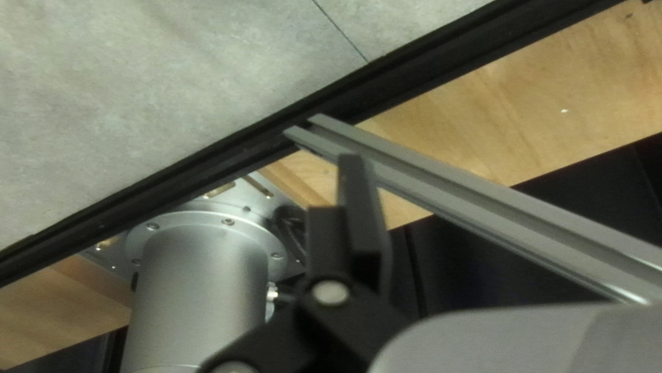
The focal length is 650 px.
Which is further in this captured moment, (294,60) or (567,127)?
(567,127)

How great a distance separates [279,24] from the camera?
332 mm

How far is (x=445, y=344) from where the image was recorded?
8.2 cm

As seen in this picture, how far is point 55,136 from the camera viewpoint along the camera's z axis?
0.399 meters

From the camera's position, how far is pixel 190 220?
0.463 m

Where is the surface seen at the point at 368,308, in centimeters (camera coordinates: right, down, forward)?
(0.6, 2.0, 10.8)

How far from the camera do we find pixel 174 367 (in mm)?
399

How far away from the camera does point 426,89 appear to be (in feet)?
1.125

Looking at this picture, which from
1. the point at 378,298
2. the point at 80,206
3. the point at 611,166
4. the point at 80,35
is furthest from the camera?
the point at 611,166

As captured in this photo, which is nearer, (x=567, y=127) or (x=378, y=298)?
(x=378, y=298)

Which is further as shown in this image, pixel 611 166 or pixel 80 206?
pixel 611 166

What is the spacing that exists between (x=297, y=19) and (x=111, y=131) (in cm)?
14.7

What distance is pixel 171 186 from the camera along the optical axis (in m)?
0.421

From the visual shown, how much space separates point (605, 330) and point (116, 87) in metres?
0.333

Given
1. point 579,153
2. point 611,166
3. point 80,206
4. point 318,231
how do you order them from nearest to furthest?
1. point 318,231
2. point 579,153
3. point 80,206
4. point 611,166

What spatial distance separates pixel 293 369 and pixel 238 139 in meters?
0.302

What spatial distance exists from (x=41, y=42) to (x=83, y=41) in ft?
0.076

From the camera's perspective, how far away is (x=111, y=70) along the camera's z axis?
1.168ft

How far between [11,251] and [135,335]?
0.512ft

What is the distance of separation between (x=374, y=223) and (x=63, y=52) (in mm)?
280

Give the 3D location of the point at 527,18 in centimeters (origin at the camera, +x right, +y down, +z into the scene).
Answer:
(9.1, -7.9, 31.1)

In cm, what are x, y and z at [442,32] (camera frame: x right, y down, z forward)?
(5.6, -7.8, 33.5)

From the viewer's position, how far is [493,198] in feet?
0.873
